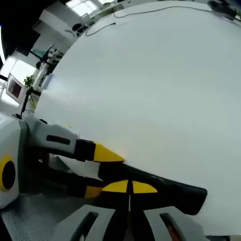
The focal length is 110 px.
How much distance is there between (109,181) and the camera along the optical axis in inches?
5.22

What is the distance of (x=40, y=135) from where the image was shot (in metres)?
0.087

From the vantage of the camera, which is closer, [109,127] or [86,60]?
[109,127]

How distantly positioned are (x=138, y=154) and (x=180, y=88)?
112 mm

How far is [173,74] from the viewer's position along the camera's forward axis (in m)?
0.144

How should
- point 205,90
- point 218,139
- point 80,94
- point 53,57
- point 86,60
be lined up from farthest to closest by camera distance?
point 53,57 → point 86,60 → point 80,94 → point 205,90 → point 218,139

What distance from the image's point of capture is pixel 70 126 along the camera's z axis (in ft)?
0.773

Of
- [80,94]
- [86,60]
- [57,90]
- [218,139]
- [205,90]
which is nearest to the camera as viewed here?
[218,139]

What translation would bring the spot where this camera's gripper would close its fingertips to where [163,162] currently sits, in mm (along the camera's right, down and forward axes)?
(31, -16, -4)

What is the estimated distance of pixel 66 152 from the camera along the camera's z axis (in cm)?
9.9

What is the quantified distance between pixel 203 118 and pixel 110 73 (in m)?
0.198

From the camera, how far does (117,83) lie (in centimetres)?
19.7

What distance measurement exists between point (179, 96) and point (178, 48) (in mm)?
120

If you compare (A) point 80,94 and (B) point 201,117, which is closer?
(B) point 201,117

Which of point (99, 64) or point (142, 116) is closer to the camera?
point (142, 116)

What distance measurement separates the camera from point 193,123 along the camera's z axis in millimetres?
111

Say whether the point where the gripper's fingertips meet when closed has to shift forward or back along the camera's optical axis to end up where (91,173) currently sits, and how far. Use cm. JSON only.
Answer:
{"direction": "forward", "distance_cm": 4.4}

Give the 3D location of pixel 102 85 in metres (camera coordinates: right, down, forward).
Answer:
(-0.040, -0.077, 0.220)

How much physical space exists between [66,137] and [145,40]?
0.900 feet

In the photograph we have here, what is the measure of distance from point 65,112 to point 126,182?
0.825 ft

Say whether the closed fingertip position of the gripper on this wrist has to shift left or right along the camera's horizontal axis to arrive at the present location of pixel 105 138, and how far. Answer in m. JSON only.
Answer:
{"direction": "left", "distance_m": 0.047}

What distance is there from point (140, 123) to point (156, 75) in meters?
0.087

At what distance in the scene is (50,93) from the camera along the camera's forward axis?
429 millimetres

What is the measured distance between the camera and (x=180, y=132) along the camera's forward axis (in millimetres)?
116

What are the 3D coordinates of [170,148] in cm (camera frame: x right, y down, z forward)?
(6.1, 3.4, 11.7)

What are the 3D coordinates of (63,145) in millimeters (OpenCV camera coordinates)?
(-60, 25, 98)

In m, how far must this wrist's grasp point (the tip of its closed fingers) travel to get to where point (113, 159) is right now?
0.036
